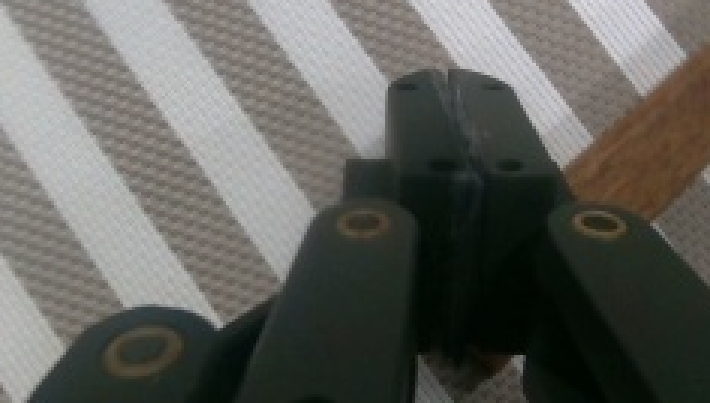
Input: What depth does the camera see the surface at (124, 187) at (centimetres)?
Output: Maybe 10.6 centimetres.
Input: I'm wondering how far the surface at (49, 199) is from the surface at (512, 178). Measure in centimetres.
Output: About 7.3 centimetres.
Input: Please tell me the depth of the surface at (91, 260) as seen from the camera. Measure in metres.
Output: 0.105 metres.
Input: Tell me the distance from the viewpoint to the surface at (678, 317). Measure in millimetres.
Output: I'd estimate 62 millimetres.
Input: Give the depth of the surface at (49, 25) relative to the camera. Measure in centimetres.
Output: 10.9 centimetres.
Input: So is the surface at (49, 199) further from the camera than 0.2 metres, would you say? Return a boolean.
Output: false
